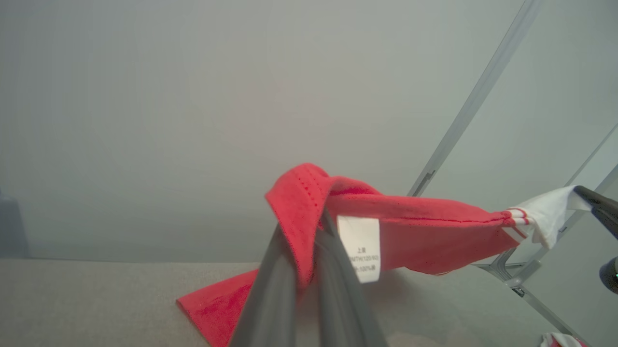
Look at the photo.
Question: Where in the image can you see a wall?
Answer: [193, 96]

